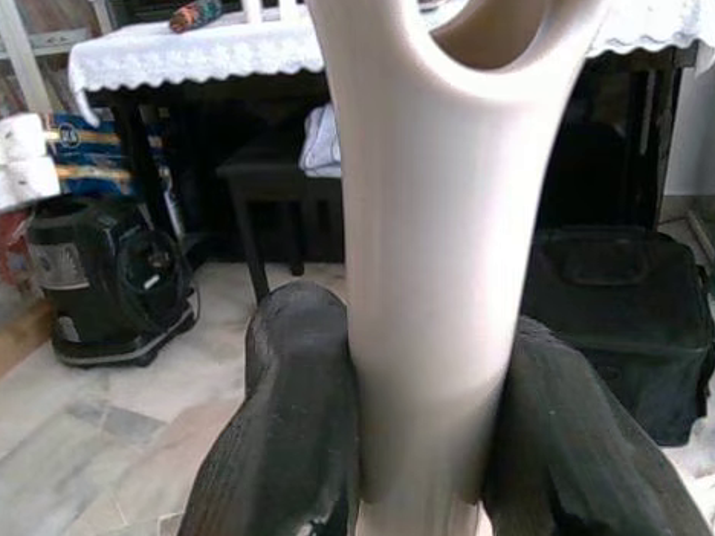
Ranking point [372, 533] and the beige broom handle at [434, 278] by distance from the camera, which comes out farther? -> point [372, 533]
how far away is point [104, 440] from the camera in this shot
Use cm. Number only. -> 122.0
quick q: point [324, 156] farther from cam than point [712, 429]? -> Yes
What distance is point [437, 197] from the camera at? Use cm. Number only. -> 6.1
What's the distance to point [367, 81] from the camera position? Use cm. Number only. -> 5.8
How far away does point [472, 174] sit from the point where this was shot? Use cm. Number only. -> 6.1
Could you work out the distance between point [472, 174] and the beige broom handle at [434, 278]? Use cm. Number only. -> 1.2
